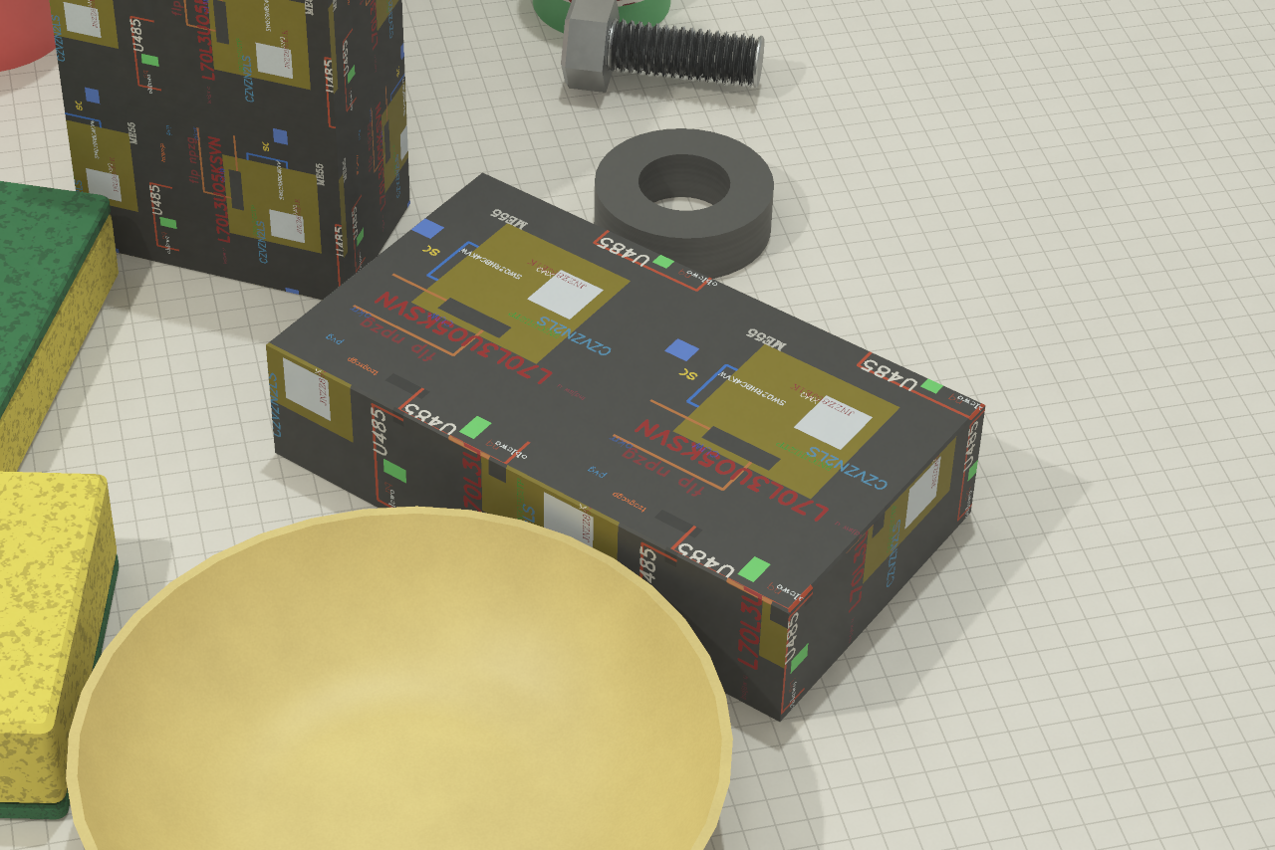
Of the two, the bolt at pixel (649,50) and the spot at pixel (442,720), which one is farther back?
Answer:
the bolt at pixel (649,50)
depth check: the spot at pixel (47,28) vs the spot at pixel (169,48), which is farther
Answer:
the spot at pixel (47,28)
camera to the box at pixel (633,426) distance pls
Answer:
0.866 metres
In three-dimensional space, how far apart are the spot at pixel (442,720) and the box at pixel (633,426)?
Answer:
0.106 metres
Where along the depth axis is the spot at pixel (951,823), counting from the camera?
Answer:
0.816 metres
Taking 1 metre as the threshold, is the spot at pixel (798,568) beyond it from the camera? Write 1 for yes and 0 for no.
Answer:
0
Depth of the spot at pixel (310,713) from the viewer?
Answer:
0.836 metres
How far away does the spot at pixel (433,819) sit from the point where this was shot?
Answer:
0.808 metres
